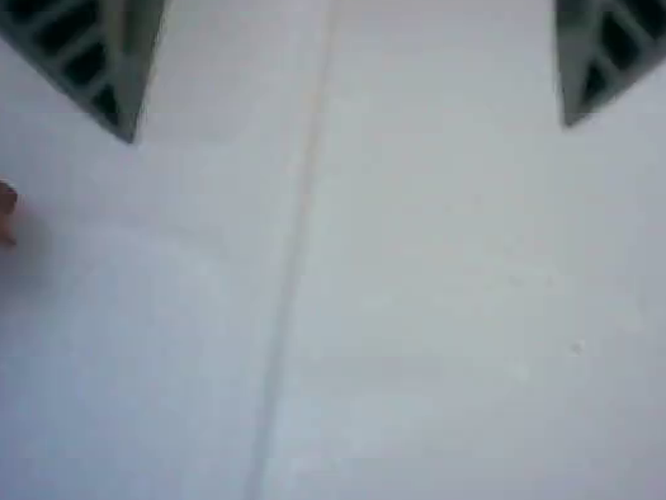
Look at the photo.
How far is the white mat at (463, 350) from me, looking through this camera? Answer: 22.5 centimetres
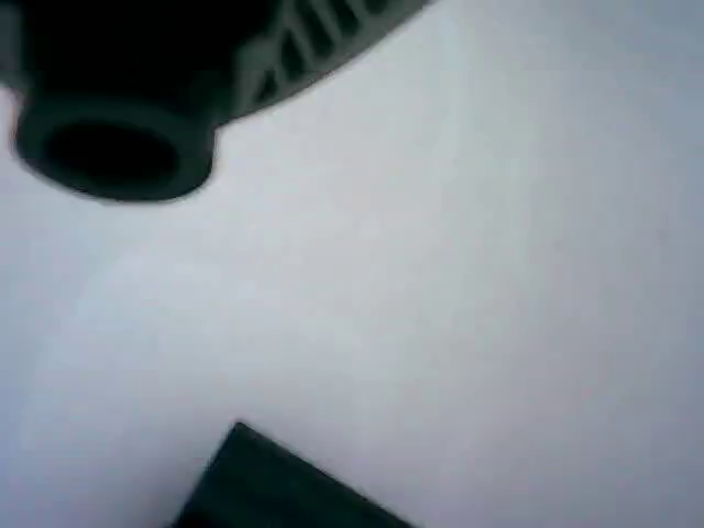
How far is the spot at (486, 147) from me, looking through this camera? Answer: 19.3 centimetres
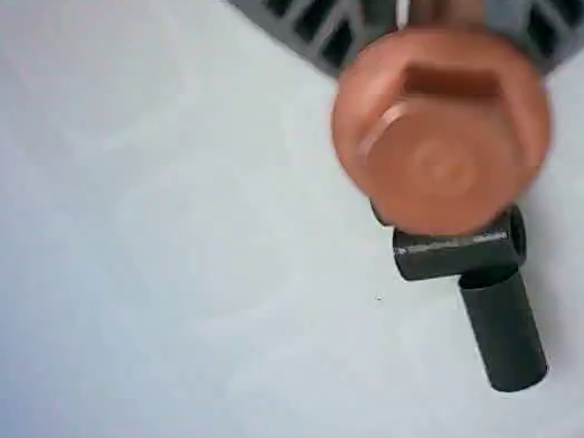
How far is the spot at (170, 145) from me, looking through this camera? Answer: 31.5 centimetres
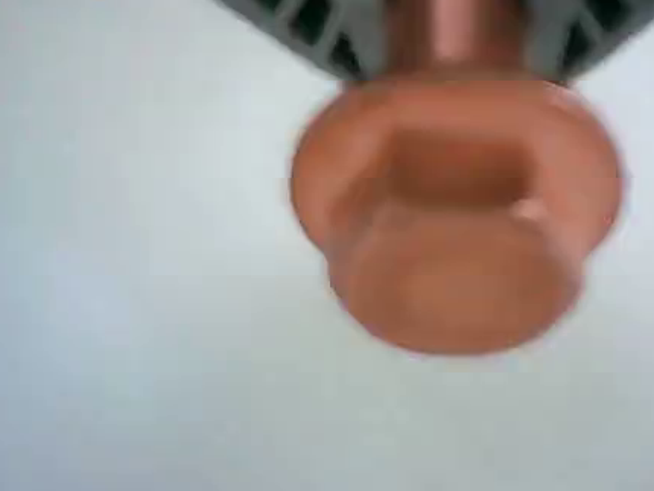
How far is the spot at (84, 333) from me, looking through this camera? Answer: 17.0 centimetres
